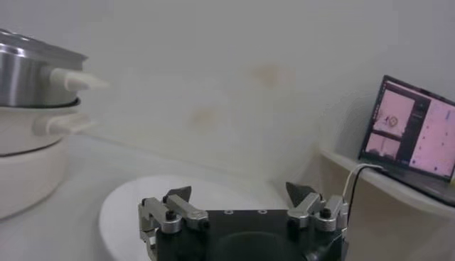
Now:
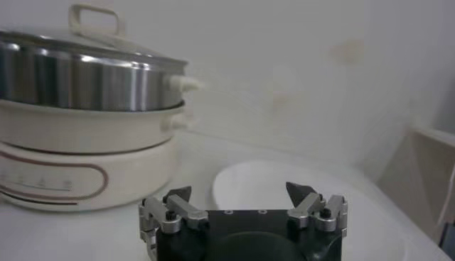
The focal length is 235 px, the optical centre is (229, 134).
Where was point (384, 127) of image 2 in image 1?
[297, 148]
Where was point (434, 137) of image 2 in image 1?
[333, 160]
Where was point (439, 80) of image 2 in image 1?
[340, 111]
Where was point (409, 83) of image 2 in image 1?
[317, 111]
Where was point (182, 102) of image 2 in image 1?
[76, 102]
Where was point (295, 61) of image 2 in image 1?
[221, 77]
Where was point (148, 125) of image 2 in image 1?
[14, 125]
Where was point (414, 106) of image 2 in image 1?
[321, 132]
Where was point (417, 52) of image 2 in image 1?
[325, 85]
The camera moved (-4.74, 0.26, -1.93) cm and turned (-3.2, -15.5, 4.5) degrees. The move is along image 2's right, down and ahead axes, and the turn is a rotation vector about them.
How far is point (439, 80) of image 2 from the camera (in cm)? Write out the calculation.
Match in image 1: (340, 111)
Lens distortion: small
Corrected for the turn = (340, 111) rotated by (3.2, 15.5, -4.5) degrees = (430, 79)
Parallax in x = 430 − 439 = -9 px, too small to triangulate
Depth ≈ 64.9 cm
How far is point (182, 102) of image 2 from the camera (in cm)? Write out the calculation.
Match in image 1: (76, 102)
Lens distortion: small
Corrected for the turn = (76, 102) rotated by (3.2, 15.5, -4.5) degrees = (152, 102)
Parallax in x = 152 − 182 = -30 px
Pixels from centre = 152 − 229 = -77 px
Depth = (focal length × move right − pixels from centre × move ahead) ÷ parallax = (235 × (-4.74) − (-77) × (-1.93)) ÷ (-30) = (-1113.9 − 148.61) ÷ (-30) = -1262.51 ÷ (-30) = 42.1 cm
